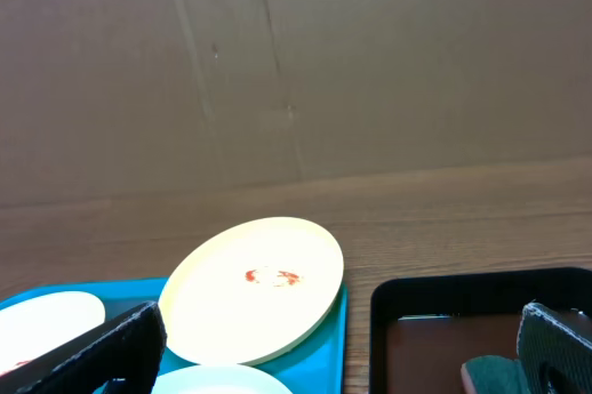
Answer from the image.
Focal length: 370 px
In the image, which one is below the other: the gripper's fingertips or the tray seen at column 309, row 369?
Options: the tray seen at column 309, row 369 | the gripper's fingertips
the tray seen at column 309, row 369
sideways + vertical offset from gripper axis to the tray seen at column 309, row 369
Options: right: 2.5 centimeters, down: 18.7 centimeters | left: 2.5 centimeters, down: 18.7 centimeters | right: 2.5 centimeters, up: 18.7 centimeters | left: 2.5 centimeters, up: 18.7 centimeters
left: 2.5 centimeters, down: 18.7 centimeters
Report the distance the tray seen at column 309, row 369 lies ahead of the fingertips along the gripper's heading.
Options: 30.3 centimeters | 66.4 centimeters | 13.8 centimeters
13.8 centimeters
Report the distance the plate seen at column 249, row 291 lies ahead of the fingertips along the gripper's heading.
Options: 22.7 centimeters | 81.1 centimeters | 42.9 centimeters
22.7 centimeters
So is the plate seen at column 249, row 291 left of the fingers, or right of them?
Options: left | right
left
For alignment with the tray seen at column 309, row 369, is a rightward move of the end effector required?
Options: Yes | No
No
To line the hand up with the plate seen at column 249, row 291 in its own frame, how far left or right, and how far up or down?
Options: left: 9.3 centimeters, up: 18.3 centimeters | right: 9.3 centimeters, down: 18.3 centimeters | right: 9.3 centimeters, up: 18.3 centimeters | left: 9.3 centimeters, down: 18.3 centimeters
left: 9.3 centimeters, down: 18.3 centimeters
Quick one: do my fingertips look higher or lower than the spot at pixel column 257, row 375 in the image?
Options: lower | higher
higher
